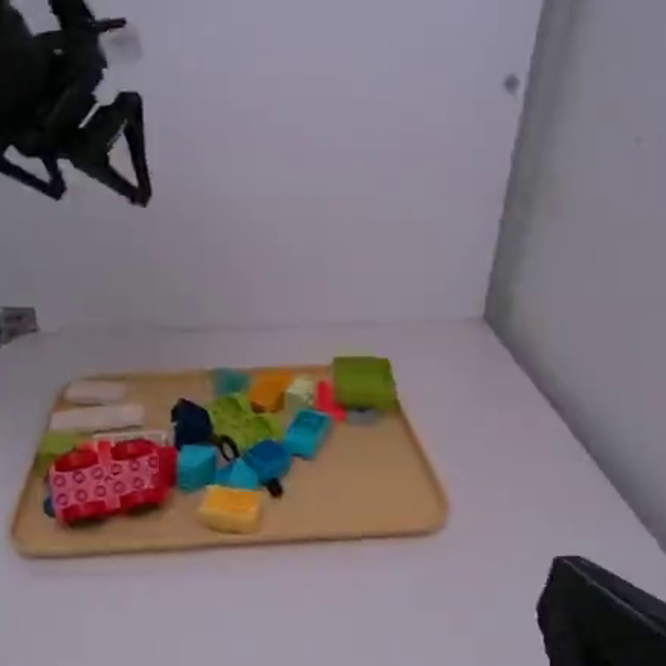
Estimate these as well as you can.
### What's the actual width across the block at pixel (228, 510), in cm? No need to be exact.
roughly 5cm

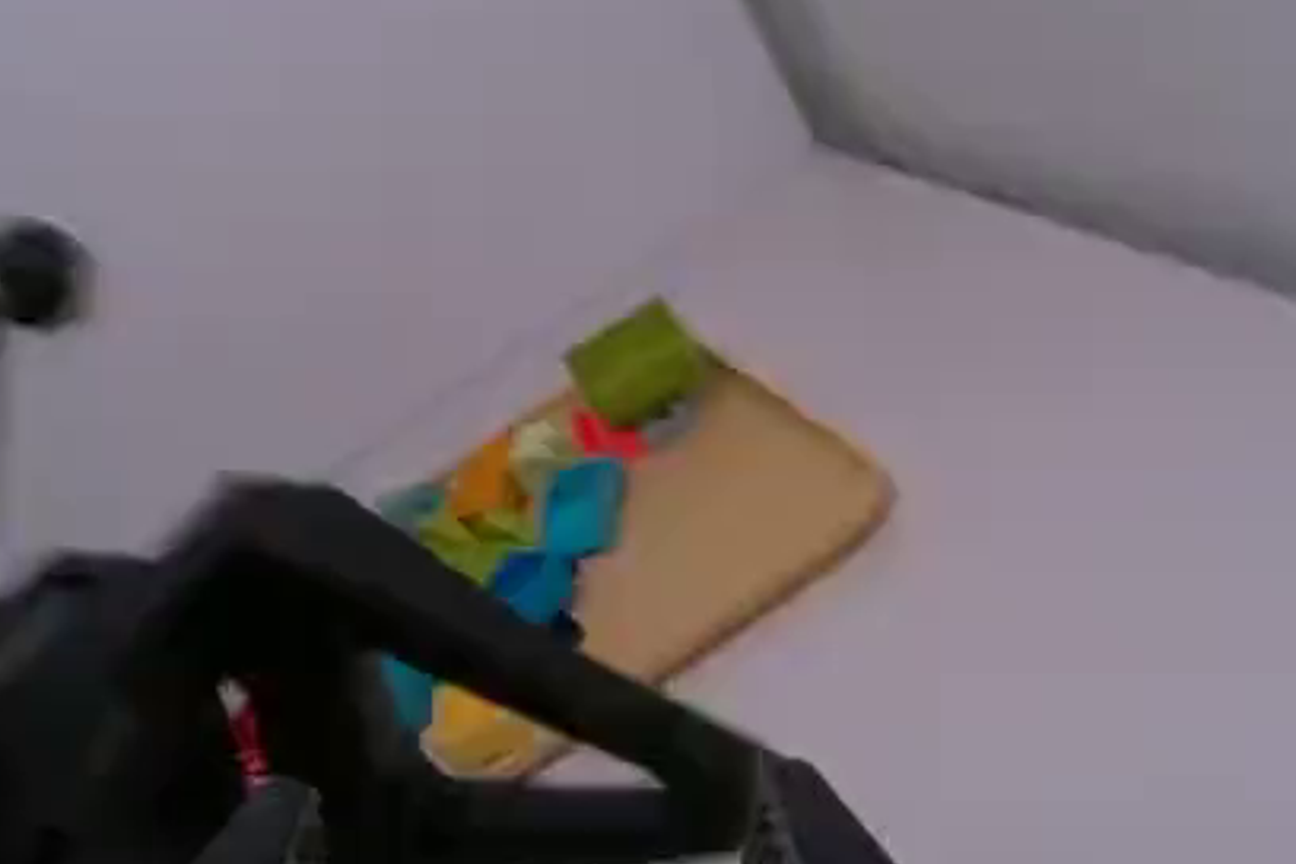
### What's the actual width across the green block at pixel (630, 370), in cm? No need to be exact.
roughly 6cm

